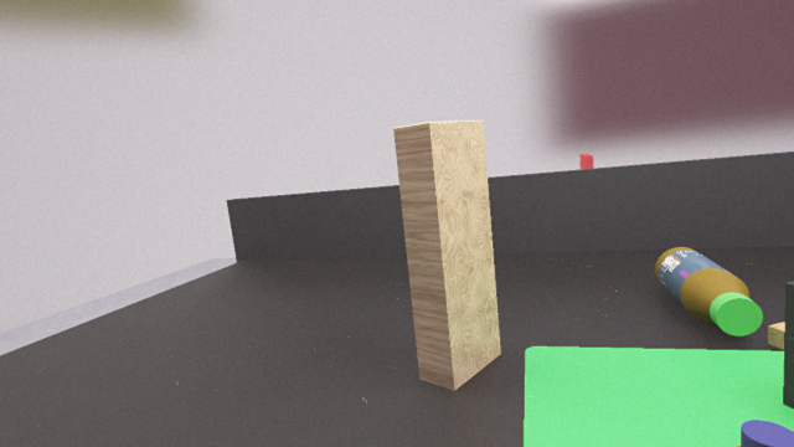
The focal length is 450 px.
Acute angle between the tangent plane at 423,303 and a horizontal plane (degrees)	90°
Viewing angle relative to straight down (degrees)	81°
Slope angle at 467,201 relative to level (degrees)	90°
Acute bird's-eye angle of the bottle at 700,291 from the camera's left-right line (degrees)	74°
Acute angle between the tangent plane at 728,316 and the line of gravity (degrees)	0°
